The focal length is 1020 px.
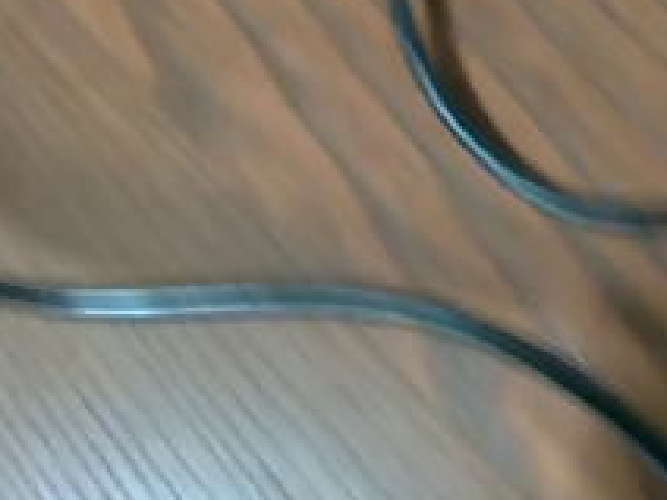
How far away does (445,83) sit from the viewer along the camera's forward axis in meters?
0.20

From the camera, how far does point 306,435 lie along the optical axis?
0.630 ft

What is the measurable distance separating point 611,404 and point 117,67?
12.5cm

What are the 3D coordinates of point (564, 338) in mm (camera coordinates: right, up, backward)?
(42, -16, -184)

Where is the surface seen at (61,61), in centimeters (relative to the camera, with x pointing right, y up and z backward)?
(-6.0, 4.2, -22.7)

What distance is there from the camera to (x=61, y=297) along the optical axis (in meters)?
0.21

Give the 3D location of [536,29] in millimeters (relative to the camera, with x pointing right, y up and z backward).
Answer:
(40, 43, -199)

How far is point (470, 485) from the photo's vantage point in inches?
7.16

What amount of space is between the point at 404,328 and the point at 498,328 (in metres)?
0.02

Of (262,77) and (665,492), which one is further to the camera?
(262,77)

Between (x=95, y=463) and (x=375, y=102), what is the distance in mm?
90

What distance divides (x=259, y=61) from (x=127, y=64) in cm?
3.0

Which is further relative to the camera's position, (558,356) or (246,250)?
(246,250)

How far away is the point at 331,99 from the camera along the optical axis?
0.21 m

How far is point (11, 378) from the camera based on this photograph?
211 mm

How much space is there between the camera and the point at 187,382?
7.91 inches

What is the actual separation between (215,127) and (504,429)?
85 mm

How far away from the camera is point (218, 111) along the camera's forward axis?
0.21 m

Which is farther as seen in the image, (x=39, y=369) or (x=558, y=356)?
(x=39, y=369)

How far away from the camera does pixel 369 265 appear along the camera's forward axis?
0.20m

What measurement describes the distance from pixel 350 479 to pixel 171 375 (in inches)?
1.64
